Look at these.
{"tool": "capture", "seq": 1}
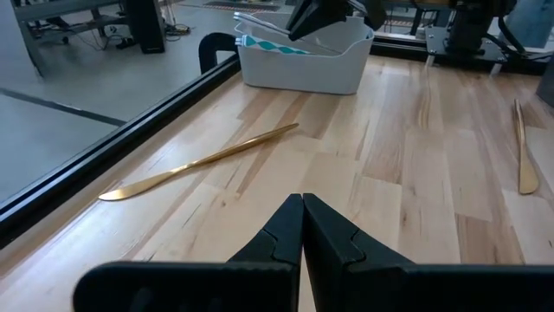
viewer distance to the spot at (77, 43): 3366 mm
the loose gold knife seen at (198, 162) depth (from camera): 288 mm
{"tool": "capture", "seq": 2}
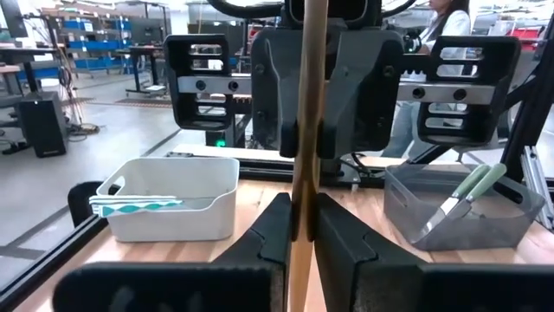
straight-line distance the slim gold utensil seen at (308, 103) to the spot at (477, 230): 433 mm
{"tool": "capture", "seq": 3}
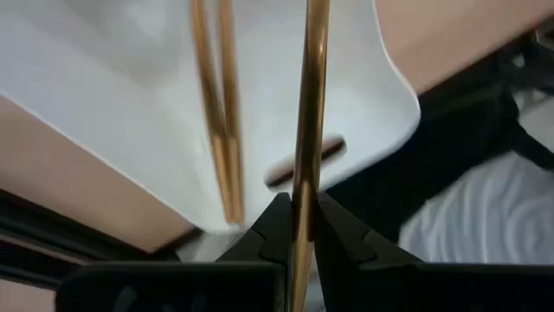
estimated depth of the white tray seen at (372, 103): 226 mm
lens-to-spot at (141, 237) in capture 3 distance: 278 mm
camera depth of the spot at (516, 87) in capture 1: 447 mm
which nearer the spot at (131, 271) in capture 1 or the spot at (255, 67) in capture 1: the spot at (131, 271) in capture 1
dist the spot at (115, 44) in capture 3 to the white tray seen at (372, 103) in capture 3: 183 mm
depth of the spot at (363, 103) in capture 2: 142 mm
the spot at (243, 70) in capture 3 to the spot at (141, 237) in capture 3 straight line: 199 mm
